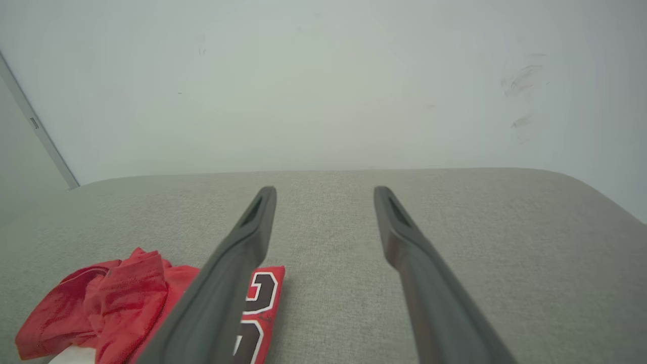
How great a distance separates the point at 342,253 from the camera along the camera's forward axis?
0.922 ft

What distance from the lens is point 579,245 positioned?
0.848 ft

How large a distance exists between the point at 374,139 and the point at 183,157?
597 millimetres

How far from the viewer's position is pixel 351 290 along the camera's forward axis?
0.239 metres

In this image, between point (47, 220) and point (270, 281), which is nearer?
point (270, 281)

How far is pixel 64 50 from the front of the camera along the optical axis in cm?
68.7

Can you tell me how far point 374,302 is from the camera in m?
0.226

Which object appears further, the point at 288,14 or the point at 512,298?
the point at 288,14

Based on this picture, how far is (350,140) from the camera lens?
0.660 m

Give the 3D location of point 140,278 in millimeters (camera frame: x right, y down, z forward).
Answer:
(-160, 89, 212)

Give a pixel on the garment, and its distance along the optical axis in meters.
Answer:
(121,298), 0.210 meters

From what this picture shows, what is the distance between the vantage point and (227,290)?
0.213 feet

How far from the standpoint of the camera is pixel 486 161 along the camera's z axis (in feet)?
2.028

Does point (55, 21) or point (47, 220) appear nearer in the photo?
point (47, 220)

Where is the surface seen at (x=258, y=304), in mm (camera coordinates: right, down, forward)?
(-54, 109, 209)

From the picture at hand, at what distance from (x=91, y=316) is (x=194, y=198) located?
245 millimetres

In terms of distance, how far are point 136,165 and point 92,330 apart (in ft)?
2.593

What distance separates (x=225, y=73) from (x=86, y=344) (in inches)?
23.73
